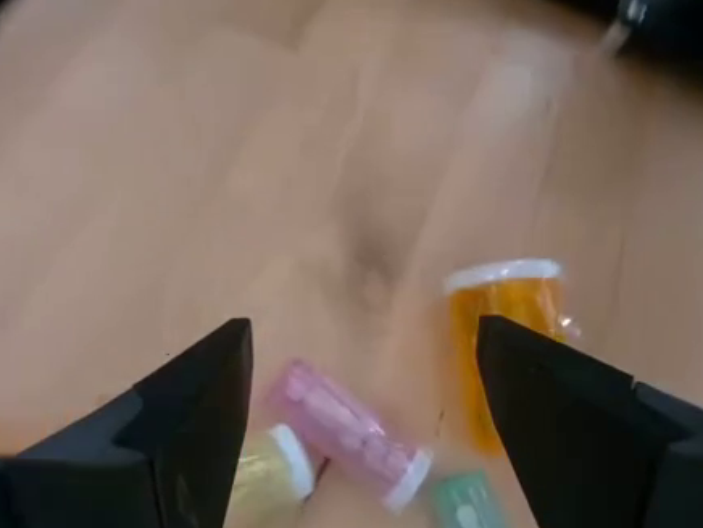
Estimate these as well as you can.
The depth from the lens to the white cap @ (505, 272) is 9.5 in.
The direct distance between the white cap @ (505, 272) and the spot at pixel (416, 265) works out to 1.6 in.
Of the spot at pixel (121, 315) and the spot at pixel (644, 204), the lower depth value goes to the spot at pixel (121, 315).
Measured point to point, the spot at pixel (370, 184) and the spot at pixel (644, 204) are 5.5 in apart.
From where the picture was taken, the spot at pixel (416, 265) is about 9.3 in away.
